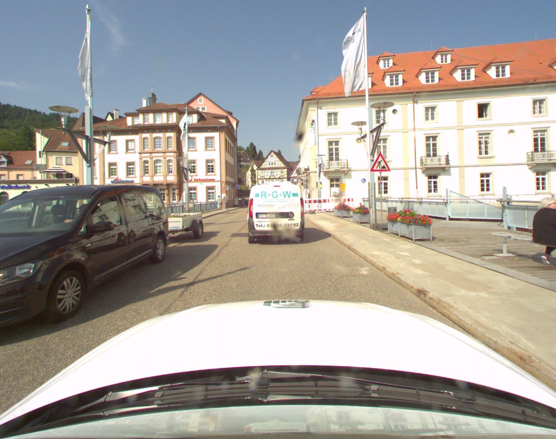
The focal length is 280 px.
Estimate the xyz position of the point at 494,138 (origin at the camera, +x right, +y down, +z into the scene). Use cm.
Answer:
(1941, -720, 2459)

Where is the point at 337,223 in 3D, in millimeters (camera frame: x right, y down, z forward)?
(2769, 168, 13278)

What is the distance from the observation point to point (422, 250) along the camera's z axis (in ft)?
22.4

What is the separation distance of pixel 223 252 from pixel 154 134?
3355cm

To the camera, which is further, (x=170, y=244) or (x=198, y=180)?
(x=198, y=180)

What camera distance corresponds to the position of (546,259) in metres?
5.22

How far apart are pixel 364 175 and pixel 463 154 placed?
8.93 m

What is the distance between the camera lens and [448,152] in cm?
2521

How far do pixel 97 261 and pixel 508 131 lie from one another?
31.7m

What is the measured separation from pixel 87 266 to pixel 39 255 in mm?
569

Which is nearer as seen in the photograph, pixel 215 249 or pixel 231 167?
pixel 215 249

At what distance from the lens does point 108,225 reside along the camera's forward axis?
15.3 feet

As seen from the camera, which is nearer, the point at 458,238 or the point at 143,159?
the point at 458,238

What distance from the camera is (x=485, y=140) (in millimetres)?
24903

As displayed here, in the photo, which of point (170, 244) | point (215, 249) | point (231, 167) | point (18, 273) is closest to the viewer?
point (18, 273)

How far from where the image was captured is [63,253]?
3.87 metres

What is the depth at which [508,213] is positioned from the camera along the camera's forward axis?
9.60 m

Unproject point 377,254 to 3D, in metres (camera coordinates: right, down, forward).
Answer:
(2.28, 0.78, 6.58)

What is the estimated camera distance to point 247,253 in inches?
291

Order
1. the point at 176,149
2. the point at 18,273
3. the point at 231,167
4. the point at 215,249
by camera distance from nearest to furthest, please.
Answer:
the point at 18,273 < the point at 215,249 < the point at 176,149 < the point at 231,167

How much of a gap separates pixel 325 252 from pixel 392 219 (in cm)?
285

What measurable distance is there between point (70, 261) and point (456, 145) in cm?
2936

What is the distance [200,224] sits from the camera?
10.6 meters
